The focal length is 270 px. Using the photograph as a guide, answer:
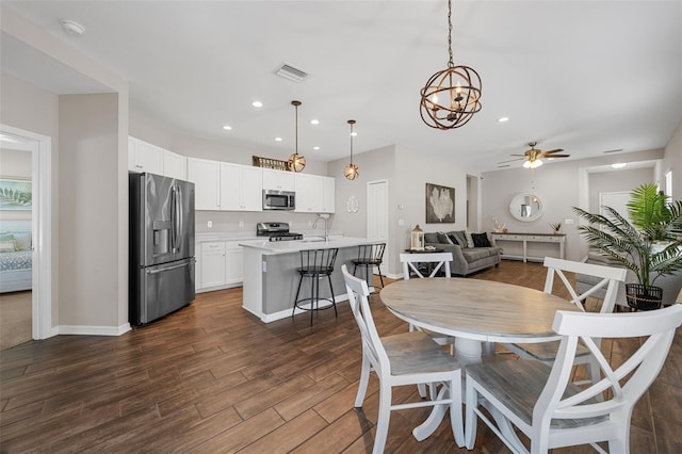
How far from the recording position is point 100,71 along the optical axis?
265cm

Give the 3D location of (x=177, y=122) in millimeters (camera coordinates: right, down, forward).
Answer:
(-2516, -1614, 4188)

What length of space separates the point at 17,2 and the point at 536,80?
14.9ft

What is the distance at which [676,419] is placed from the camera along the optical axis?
167cm

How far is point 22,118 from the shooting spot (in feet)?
8.43

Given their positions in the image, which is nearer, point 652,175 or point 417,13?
point 417,13

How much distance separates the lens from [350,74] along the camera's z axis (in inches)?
112

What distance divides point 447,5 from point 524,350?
2339mm

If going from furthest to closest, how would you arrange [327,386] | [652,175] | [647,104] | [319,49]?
1. [652,175]
2. [647,104]
3. [319,49]
4. [327,386]

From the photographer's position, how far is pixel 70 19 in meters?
2.09

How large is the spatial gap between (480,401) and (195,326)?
9.52 ft

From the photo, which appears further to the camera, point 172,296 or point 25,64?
point 172,296

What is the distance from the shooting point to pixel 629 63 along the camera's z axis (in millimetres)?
2654

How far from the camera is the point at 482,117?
4.08m

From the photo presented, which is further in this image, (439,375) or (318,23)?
(318,23)

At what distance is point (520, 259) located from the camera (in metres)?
7.78

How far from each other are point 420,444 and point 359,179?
5194mm

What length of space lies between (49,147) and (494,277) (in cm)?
711

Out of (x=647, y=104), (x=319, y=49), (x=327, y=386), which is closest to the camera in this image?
(x=327, y=386)

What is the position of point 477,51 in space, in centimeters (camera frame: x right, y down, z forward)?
(125, -160, 248)

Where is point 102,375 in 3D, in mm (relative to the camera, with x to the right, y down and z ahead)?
(-1864, 1163, 2131)

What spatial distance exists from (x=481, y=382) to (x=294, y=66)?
294 centimetres

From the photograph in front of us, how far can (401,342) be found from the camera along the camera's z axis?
1.70 meters
